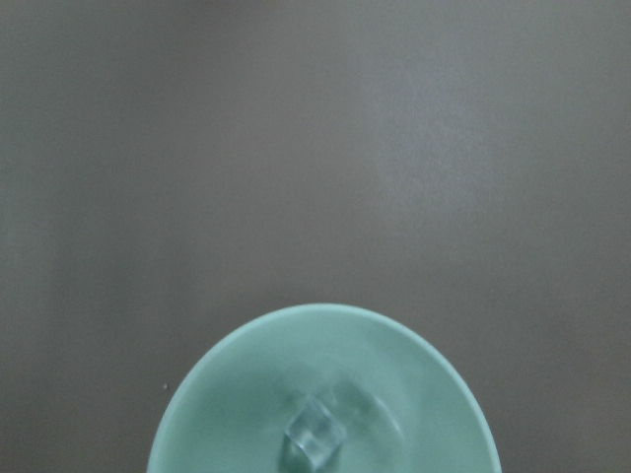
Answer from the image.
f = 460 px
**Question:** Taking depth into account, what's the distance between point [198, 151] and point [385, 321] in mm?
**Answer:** 180 millimetres

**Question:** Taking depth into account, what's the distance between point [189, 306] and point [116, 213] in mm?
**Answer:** 83 millimetres

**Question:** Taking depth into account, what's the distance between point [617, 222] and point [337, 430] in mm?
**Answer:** 201 millimetres

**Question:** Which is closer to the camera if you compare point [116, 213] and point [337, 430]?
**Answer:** Point [337, 430]

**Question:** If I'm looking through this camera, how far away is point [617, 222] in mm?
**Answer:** 268 millimetres

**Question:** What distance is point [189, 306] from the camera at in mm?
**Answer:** 262 millimetres

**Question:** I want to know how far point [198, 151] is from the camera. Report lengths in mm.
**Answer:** 309 millimetres

